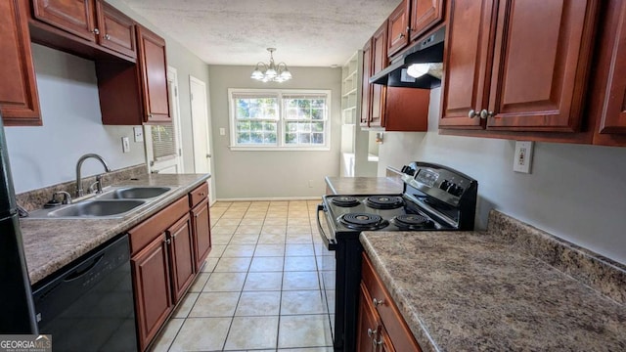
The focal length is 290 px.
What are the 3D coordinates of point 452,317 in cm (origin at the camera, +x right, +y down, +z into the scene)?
(35, 35, 72)

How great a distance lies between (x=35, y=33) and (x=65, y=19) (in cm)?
18

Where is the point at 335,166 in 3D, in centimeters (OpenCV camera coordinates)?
(42, -17, 527)

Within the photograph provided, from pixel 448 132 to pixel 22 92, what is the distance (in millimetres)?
1781

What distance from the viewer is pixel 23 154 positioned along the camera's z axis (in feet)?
5.12

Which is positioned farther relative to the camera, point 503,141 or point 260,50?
point 260,50

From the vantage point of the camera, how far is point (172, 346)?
5.84 feet

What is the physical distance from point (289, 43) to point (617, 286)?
11.7ft

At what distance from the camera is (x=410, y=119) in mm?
2068

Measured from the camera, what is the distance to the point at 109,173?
2.21 m

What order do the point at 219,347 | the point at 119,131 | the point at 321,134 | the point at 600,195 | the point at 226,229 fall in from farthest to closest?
the point at 321,134
the point at 226,229
the point at 119,131
the point at 219,347
the point at 600,195

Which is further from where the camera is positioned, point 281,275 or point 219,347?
point 281,275

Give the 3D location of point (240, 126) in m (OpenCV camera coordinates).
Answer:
(-1.29, -0.87, 5.07)

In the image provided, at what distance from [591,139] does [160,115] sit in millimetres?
2684

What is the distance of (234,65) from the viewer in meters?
4.83

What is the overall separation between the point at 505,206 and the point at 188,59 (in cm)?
407

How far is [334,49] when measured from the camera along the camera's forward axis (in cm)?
383

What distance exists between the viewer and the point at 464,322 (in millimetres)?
701

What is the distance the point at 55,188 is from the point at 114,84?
875 millimetres

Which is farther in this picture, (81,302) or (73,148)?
(73,148)

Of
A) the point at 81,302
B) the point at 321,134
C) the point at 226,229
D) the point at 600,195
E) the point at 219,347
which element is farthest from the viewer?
the point at 321,134

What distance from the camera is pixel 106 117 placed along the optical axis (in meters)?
2.21

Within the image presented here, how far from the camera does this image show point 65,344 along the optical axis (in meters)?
1.05
